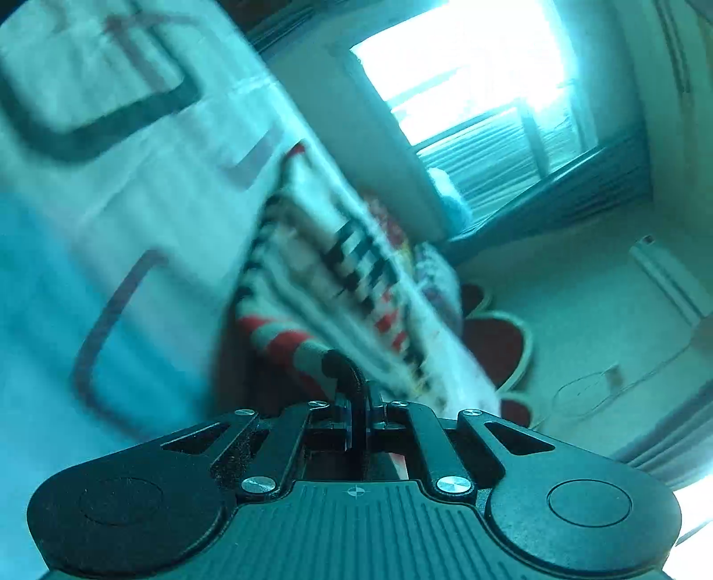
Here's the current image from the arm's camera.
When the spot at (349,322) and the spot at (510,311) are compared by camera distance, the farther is the spot at (510,311).
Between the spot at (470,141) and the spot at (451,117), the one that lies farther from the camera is the spot at (470,141).
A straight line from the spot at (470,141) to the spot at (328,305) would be twelve feet long.
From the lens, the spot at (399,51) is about five feet away.
